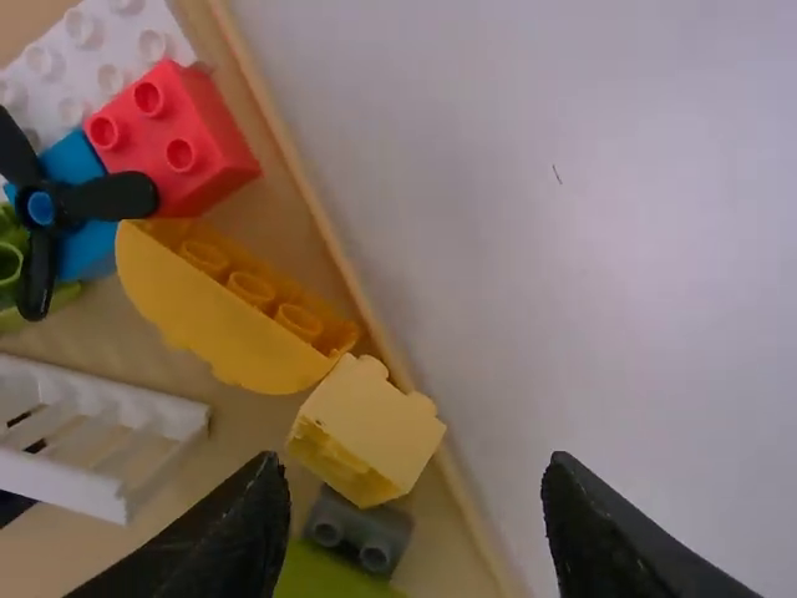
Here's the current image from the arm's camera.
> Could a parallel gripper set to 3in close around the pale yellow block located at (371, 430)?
Yes.
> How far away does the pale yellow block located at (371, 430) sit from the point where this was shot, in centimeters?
11.8cm.
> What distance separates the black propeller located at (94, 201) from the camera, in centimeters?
12.7cm.
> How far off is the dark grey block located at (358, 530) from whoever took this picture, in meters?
0.142m.
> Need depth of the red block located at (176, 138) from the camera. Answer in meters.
0.123m.
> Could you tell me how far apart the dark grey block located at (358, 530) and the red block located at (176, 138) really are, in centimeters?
11.9cm.
